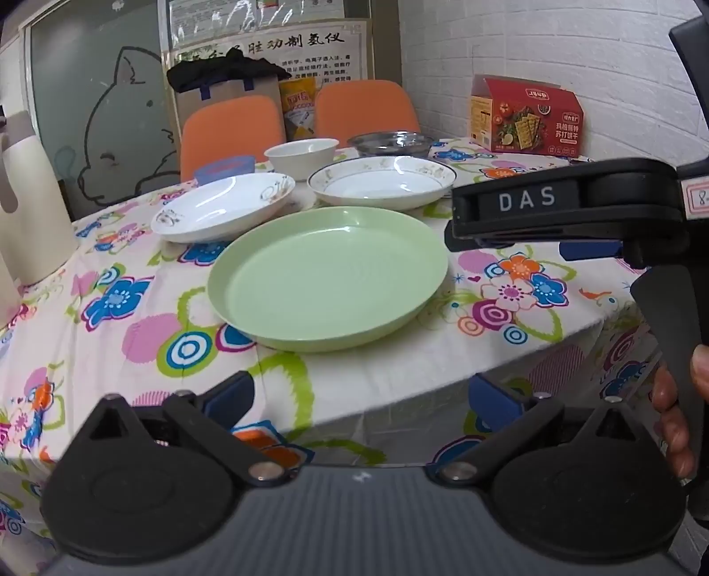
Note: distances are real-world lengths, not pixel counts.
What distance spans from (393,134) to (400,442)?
505 mm

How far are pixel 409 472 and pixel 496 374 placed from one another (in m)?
0.134

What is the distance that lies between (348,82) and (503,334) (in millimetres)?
1092

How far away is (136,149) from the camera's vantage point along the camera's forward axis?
119.6 cm

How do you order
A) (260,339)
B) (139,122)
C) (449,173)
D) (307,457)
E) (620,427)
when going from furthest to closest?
(139,122) > (449,173) > (260,339) > (307,457) > (620,427)

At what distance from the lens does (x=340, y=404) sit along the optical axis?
0.161m

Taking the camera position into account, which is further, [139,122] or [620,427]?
[139,122]

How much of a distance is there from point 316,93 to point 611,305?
4.778ft

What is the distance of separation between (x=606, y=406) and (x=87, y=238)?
2.078 ft

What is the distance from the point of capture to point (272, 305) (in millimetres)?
230

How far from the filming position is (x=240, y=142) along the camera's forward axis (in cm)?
90.6

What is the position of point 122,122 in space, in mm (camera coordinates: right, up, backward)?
(-1164, 822, -1094)

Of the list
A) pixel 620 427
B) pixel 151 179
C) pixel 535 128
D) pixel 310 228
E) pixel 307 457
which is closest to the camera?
pixel 620 427

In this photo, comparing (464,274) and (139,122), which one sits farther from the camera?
(139,122)

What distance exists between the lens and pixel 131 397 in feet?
0.529

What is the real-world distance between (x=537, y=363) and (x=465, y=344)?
52 millimetres

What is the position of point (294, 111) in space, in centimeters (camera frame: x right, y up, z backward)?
(-30.6, 77.6, -122.5)

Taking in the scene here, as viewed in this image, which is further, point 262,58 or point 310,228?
point 262,58

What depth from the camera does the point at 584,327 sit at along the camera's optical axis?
7.42 inches

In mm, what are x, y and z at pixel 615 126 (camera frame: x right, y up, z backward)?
(516, 347, -469)

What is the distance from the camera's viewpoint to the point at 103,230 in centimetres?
41.7

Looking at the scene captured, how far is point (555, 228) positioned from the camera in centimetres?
9.3

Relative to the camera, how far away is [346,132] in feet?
3.294
